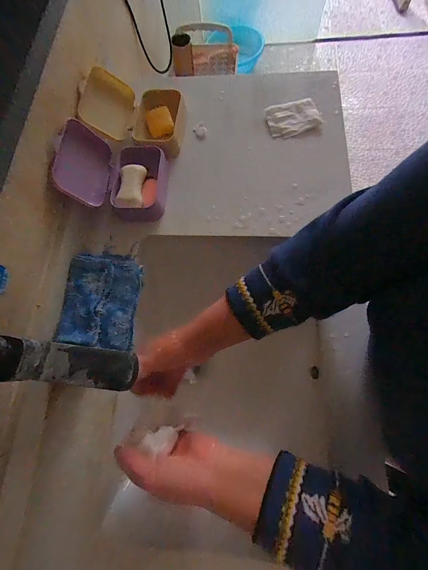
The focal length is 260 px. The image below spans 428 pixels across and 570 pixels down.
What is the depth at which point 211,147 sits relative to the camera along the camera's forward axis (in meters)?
0.492

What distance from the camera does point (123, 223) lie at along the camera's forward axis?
0.443 m

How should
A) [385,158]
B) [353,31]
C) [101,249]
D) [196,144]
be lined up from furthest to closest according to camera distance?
1. [353,31]
2. [385,158]
3. [196,144]
4. [101,249]

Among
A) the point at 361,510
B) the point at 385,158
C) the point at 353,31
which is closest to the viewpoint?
the point at 361,510

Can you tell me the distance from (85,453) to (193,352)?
211 millimetres

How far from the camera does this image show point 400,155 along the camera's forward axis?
1434 millimetres

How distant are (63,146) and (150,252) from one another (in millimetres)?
216

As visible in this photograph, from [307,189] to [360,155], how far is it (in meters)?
1.339

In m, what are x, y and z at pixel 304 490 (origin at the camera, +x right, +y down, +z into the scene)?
(0.082, 0.188, 0.238)

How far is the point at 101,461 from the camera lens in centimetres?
36.3

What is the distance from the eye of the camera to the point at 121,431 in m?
0.383

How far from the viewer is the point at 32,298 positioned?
38.7cm

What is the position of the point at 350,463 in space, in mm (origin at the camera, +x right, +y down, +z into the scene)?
(149, 194, 283)

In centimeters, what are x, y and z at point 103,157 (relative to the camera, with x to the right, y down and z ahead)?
(-19.6, -22.7, 46.3)

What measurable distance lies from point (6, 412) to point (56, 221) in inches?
10.82

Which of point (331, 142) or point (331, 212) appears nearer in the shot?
point (331, 212)

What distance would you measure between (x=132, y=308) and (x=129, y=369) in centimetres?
14.7

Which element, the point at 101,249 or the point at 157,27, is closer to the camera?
the point at 101,249

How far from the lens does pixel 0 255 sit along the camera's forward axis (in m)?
0.369

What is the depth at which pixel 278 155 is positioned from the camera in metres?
0.478

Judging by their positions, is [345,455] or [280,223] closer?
[345,455]

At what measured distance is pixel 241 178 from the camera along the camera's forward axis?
46.8cm

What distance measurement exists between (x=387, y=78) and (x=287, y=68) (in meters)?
0.619
